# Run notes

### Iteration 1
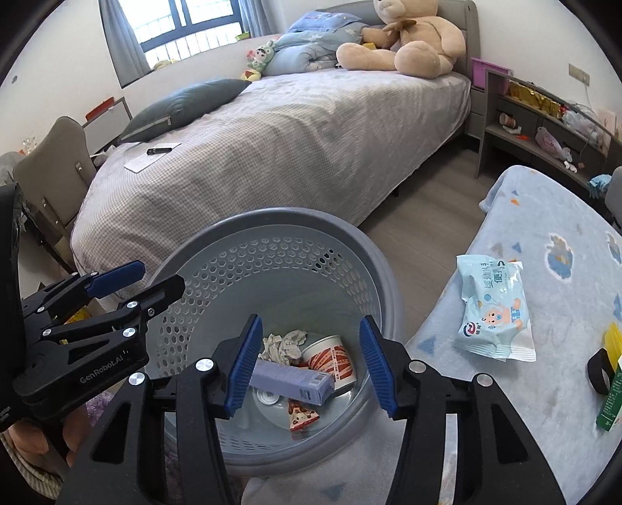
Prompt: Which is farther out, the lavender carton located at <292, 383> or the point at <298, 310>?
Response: The point at <298, 310>.

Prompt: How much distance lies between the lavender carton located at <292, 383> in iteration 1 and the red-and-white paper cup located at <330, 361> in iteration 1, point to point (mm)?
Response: 67 mm.


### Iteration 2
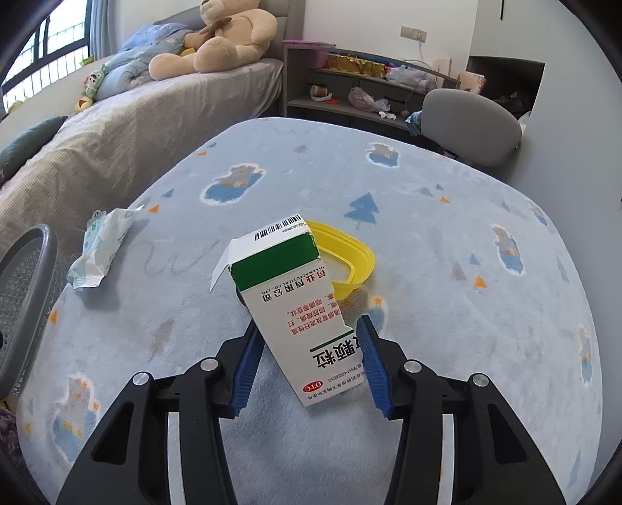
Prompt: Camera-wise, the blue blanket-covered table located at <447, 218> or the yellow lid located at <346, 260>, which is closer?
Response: The yellow lid.

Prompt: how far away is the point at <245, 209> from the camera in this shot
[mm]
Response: 225 mm.

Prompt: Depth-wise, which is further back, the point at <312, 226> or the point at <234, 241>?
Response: The point at <312, 226>.

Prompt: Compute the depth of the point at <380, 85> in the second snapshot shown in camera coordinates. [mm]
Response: 1039 mm.

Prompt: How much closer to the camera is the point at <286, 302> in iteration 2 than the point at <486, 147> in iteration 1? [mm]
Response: 786 mm.

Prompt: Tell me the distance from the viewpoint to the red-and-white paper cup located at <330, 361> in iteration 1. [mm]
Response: 331 mm.

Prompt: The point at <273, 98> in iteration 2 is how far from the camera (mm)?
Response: 1156 mm.

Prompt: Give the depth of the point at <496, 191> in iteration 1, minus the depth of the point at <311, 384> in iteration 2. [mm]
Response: 266 mm.

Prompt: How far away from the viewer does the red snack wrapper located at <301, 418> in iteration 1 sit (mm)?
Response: 299 mm.

